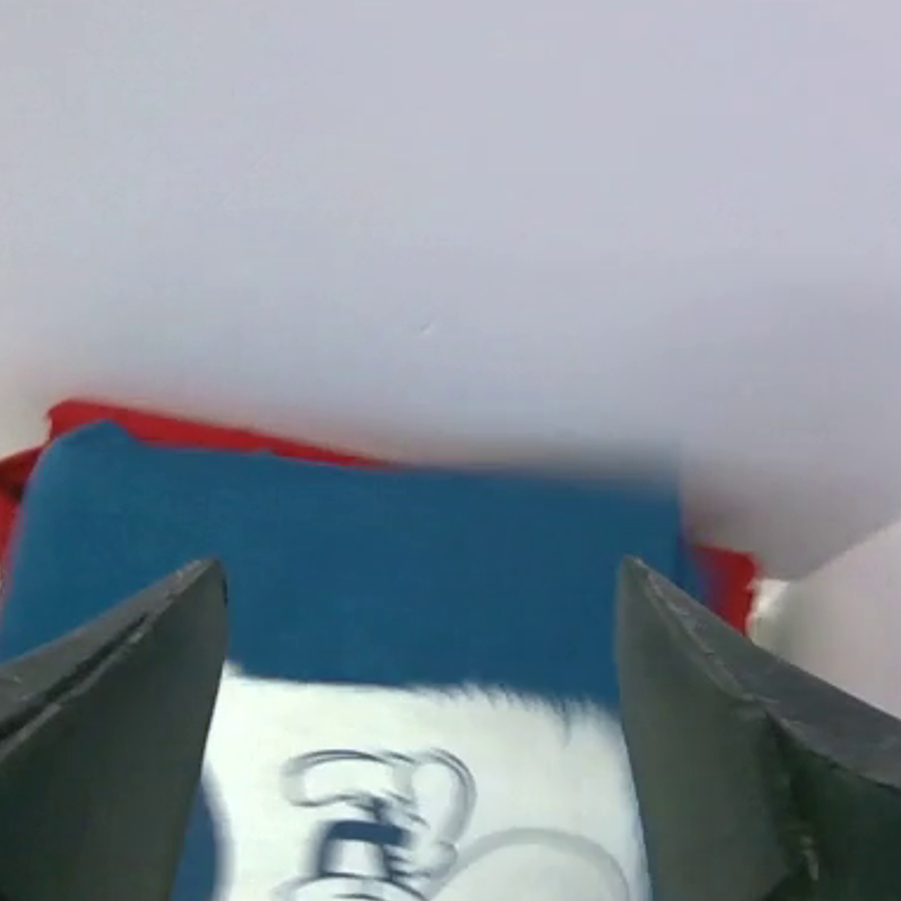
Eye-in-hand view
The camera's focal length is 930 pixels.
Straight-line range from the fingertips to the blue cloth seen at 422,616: 5.3 in.
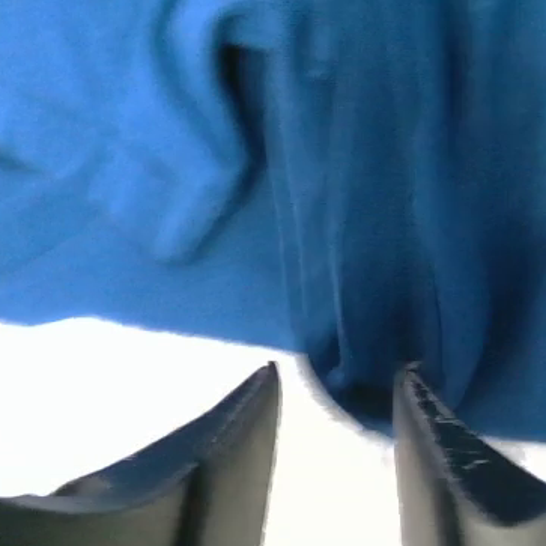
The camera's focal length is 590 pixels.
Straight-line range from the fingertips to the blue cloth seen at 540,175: 3.0 in.
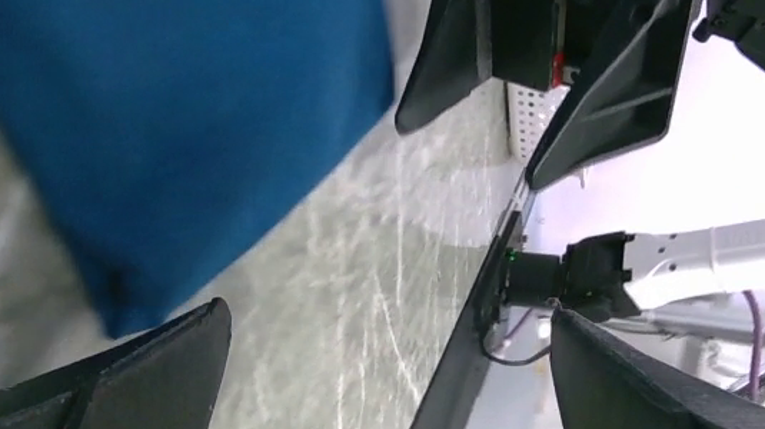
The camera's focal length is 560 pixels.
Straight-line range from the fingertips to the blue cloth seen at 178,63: 4.0 in.
